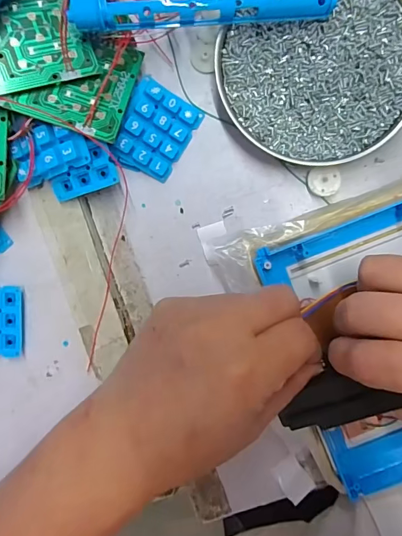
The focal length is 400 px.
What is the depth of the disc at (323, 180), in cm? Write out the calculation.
Edges: (306, 182), (341, 182)
Real size ~ 2.5 cm
Apparent size = 341 - 306 = 35 px
Distance from the camera = focal length * real size / apparent size = 400 * 2.5 / 35 = 28.6 cm
